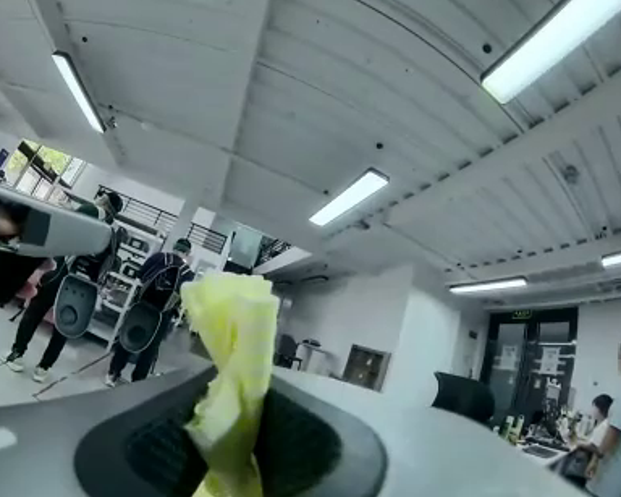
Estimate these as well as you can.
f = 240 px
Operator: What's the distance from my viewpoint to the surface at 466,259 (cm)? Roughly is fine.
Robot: 356
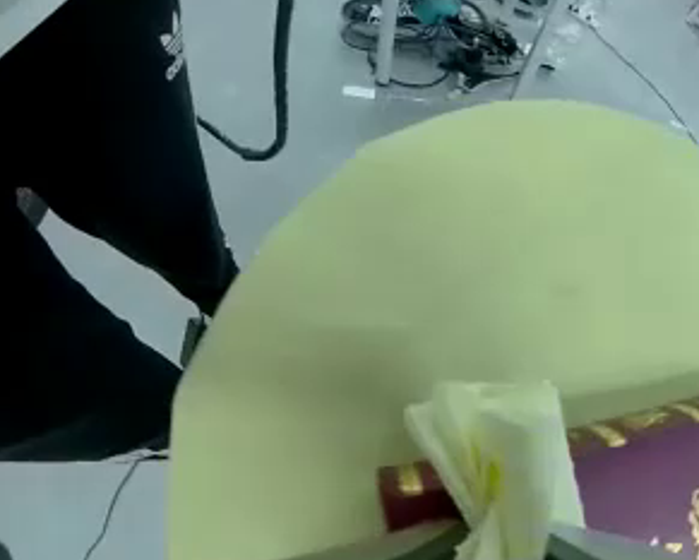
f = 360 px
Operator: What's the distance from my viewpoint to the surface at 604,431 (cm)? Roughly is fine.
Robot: 11
